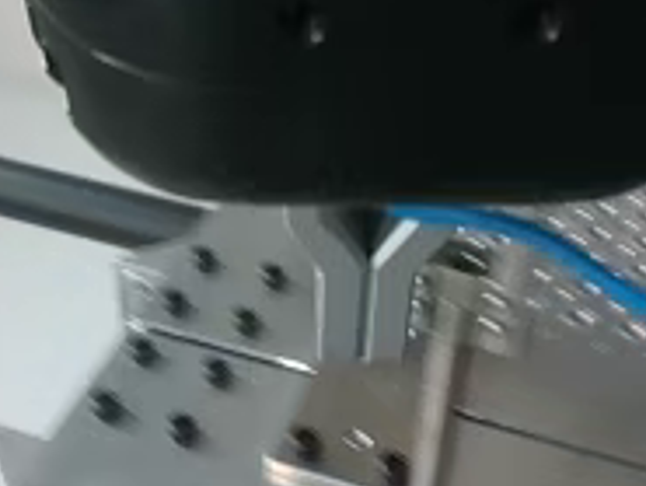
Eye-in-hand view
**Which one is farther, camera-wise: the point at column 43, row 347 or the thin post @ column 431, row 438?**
The point at column 43, row 347.

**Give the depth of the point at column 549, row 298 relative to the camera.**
43.1 cm.

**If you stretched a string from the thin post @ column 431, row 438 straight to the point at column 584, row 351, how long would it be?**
15.0 cm.

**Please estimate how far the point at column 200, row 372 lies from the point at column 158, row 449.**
3.8 cm.

